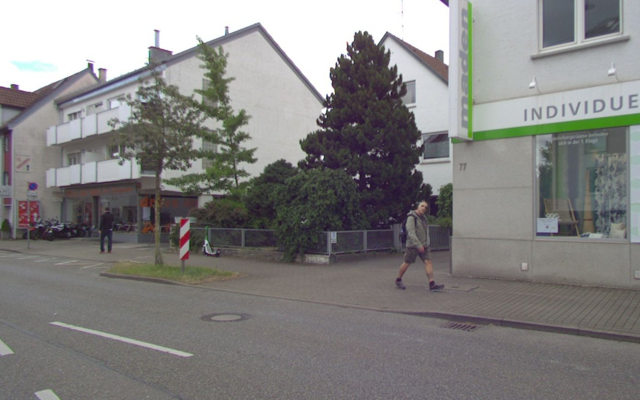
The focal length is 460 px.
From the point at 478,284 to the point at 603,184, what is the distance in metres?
3.48

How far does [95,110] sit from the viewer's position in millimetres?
29344

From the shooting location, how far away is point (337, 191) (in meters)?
14.0

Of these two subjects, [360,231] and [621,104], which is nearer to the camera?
[621,104]

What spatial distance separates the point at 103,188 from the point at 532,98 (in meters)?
26.7

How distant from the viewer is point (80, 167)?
28.9 m

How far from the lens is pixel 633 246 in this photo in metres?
8.13

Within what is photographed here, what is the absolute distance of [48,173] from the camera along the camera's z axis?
32606 millimetres

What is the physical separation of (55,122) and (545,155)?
33.9 m

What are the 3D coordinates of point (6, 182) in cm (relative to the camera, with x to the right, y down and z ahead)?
(-2180, -122, 3398)

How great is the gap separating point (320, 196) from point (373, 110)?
3728 millimetres

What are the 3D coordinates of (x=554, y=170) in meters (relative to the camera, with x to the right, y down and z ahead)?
(5.42, -0.66, 10.23)

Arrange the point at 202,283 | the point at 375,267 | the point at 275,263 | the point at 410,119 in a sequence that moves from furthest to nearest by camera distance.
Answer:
1. the point at 410,119
2. the point at 275,263
3. the point at 375,267
4. the point at 202,283

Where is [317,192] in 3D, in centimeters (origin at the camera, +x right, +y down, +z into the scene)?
(-4, -22, 1392)

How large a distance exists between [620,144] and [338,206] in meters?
7.92

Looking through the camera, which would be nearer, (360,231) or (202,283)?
(202,283)

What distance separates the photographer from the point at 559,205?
32.3ft

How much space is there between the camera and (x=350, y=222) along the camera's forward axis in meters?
14.8

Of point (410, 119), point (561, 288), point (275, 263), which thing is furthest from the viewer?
point (410, 119)

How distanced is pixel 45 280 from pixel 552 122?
41.2 ft

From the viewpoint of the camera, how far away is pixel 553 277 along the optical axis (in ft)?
29.9

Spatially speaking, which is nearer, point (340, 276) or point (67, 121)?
point (340, 276)

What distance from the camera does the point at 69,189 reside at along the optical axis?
108ft
